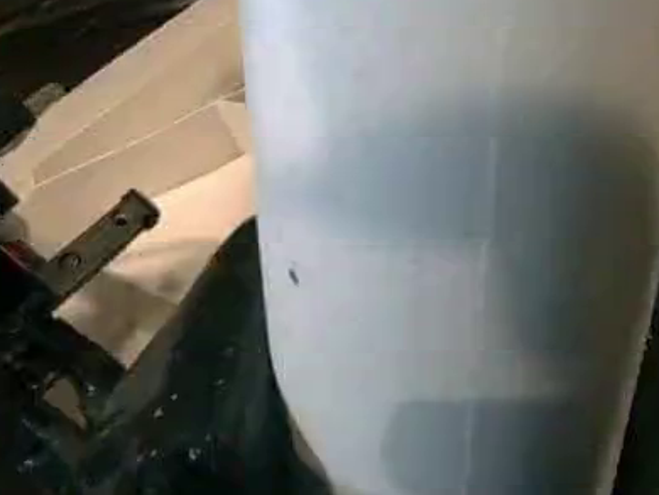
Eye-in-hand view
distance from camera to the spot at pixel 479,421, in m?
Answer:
0.067 m or so.
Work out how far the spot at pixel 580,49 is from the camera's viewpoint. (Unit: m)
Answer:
Estimated at 0.049 m.
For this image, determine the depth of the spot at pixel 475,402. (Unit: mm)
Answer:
Approximately 65 mm.
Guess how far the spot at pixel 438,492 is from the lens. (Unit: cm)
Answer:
About 7.2 cm from the camera.
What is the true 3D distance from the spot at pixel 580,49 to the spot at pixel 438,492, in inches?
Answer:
Around 1.9 in, point to point.
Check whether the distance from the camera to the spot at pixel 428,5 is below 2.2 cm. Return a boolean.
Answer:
false
